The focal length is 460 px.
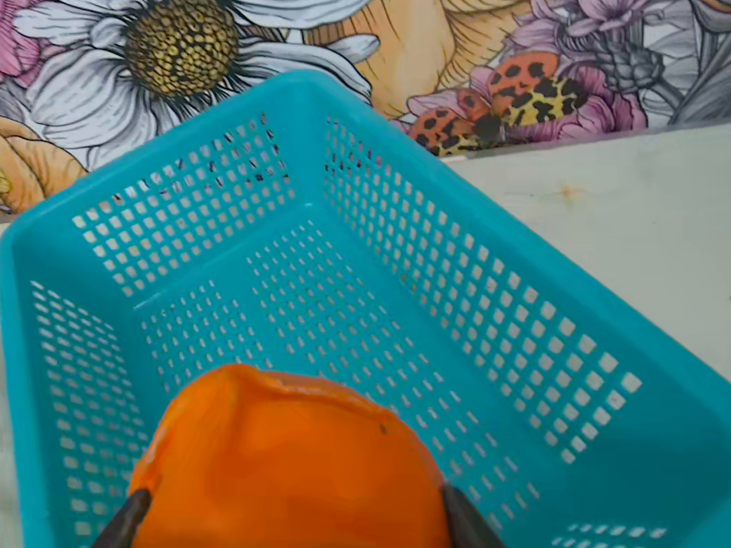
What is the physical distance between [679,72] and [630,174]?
0.101m

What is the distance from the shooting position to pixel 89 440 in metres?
0.232

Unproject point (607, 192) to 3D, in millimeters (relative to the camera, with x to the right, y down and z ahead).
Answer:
(186, -61, 393)

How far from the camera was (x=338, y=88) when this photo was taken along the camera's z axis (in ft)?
1.085

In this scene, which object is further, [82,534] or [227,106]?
[227,106]

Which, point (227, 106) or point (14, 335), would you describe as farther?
point (227, 106)

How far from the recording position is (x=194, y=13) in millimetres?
340

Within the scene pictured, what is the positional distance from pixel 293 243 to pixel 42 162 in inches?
11.60

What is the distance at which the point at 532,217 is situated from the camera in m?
0.384

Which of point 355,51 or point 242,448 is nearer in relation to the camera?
point 242,448

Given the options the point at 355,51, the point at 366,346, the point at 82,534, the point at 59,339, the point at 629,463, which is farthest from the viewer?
the point at 355,51

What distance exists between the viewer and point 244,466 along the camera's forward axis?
75 millimetres

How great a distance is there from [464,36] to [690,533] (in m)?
0.329

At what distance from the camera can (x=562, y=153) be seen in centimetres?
42.1

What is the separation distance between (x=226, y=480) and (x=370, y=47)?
36.7cm

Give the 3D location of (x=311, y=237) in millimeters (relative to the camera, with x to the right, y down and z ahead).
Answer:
(-49, -29, 390)

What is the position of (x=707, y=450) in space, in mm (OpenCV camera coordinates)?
(122, 59, 193)

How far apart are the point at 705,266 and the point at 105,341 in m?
0.420

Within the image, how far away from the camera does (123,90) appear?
0.384 meters

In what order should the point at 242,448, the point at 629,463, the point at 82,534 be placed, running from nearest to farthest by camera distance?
the point at 242,448
the point at 82,534
the point at 629,463

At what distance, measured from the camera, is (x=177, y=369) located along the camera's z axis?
0.331 metres

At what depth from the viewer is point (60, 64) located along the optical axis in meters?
0.358

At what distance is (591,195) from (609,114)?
0.107 m
